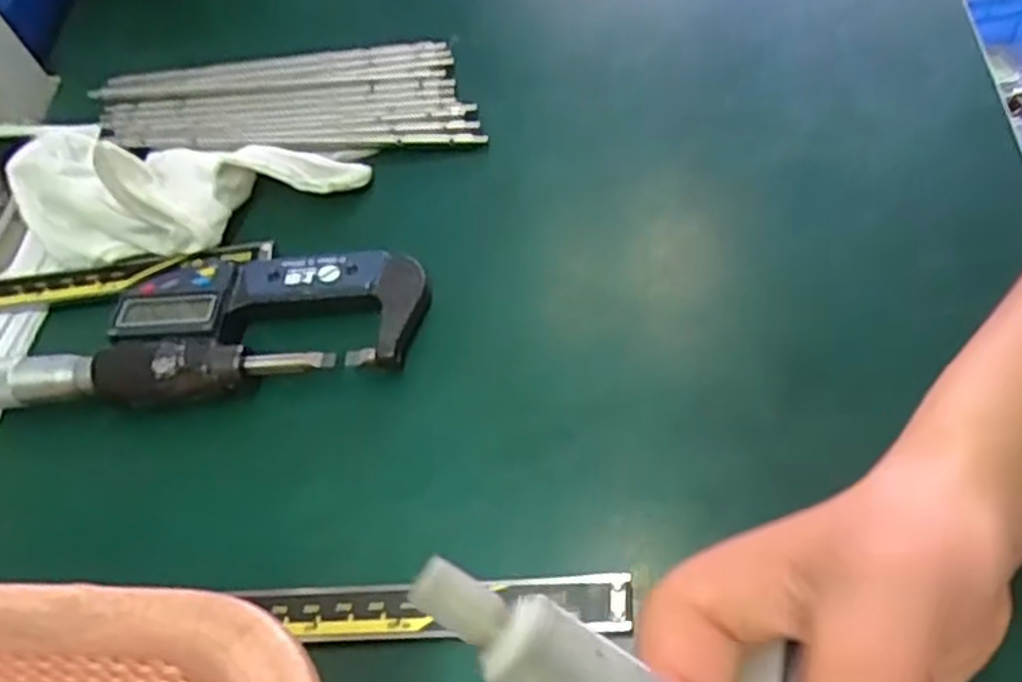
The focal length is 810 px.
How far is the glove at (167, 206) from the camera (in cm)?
31.8
